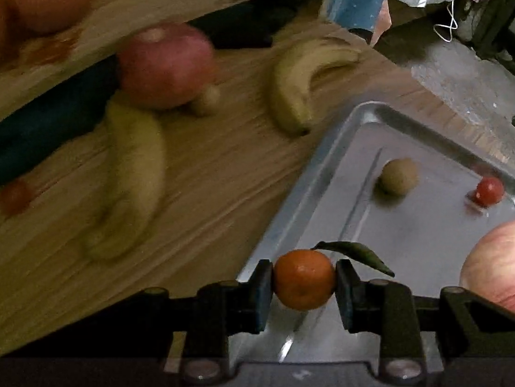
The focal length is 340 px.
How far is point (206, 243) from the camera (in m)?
0.210
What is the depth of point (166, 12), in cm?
22.4
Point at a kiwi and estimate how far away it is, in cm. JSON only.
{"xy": [399, 177], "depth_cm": 24.0}
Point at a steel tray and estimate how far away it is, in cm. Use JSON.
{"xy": [449, 146], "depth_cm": 28.4}
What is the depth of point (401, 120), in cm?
28.9
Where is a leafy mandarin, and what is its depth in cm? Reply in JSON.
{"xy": [303, 280], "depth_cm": 13.9}
